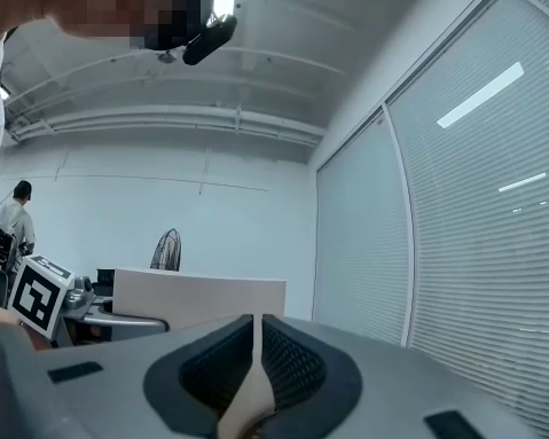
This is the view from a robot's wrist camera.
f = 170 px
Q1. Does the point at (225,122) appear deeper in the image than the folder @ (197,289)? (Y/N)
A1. Y.

